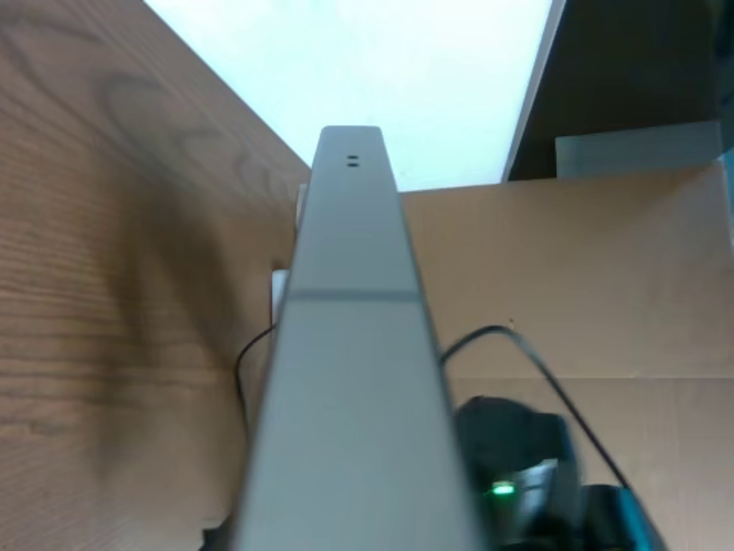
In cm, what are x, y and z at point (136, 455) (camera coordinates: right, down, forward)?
(-18.5, 14.4, 38.8)

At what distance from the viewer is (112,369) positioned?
0.363m

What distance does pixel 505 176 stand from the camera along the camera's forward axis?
103.7cm

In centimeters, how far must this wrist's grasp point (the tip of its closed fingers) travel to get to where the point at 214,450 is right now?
47.5

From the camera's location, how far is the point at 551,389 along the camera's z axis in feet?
3.321

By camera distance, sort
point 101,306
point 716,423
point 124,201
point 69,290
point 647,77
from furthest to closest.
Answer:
point 647,77 > point 716,423 > point 124,201 > point 101,306 > point 69,290

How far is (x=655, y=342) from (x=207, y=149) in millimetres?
888

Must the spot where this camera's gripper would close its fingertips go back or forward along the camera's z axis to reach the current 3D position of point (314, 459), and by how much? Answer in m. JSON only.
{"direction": "back", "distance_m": 0.036}

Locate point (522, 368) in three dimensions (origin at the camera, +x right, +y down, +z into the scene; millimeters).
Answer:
(315, 188, 1029)

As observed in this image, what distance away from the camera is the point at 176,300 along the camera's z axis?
1.494ft

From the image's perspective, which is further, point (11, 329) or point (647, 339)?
point (647, 339)

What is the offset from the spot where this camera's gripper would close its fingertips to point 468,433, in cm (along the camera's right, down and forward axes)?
(6.2, 5.3, 18.2)

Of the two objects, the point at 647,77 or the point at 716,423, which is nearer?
the point at 716,423

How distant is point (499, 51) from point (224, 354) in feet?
1.494

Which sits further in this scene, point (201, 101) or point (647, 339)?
point (647, 339)

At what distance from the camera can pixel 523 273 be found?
1.039 metres

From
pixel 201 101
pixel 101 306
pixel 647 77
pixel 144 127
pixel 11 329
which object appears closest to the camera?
pixel 11 329

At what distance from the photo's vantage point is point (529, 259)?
103.8cm

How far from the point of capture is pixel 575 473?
0.261m

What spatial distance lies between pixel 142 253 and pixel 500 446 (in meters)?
0.314

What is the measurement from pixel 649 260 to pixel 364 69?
0.716m

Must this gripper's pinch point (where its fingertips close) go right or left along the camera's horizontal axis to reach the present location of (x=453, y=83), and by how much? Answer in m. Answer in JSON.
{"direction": "right", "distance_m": 0.113}

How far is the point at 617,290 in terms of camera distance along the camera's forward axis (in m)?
0.995

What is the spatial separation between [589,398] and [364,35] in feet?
2.667

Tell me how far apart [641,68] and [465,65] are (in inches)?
34.96

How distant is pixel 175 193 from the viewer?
460 mm

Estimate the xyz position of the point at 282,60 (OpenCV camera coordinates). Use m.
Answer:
(-0.094, -0.236, 0.541)
